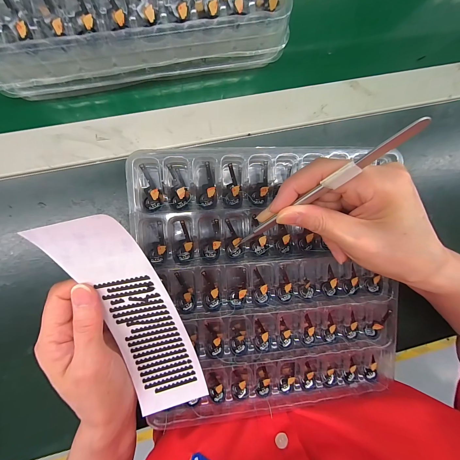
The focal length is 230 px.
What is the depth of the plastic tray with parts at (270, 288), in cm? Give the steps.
Endpoints: (261, 146), (261, 411)
Physical size ≈ 26.0 cm
Size in the image = 411 − 146 = 265 px
Depth = focal length × physical size ÷ size in the image = 230 × 26.0 ÷ 265 = 22.6 cm
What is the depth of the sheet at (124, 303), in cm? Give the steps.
Endpoints: (63, 222), (186, 402)
Physical size ≈ 17.2 cm
Size in the image = √((186 − 63)² + (402 − 222)²) = 218 px
Depth = focal length × physical size ÷ size in the image = 230 × 17.2 ÷ 218 = 18.1 cm
